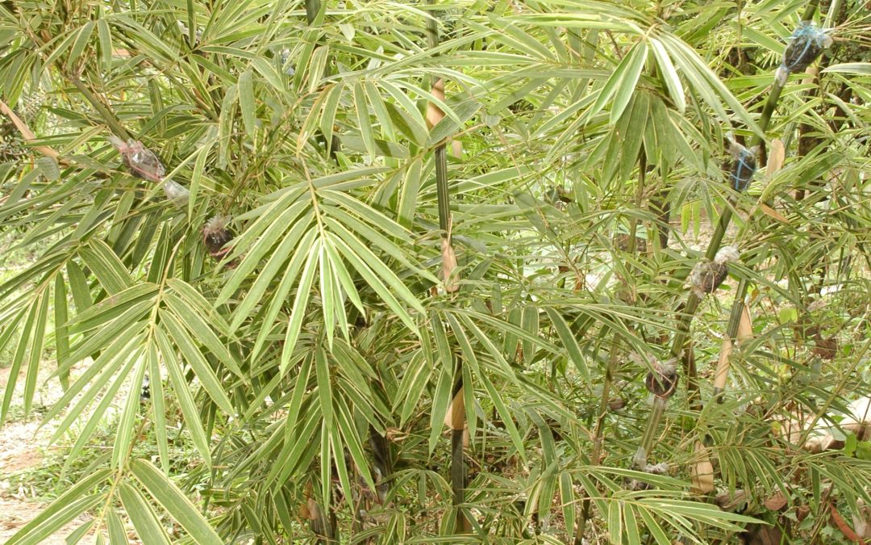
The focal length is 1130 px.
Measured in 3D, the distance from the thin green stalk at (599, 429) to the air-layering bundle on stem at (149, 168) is 102 cm.
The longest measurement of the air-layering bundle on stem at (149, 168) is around 17 cm.
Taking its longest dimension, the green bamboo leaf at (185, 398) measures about 22 cm.
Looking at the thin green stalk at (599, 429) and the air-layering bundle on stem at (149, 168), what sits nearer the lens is the air-layering bundle on stem.
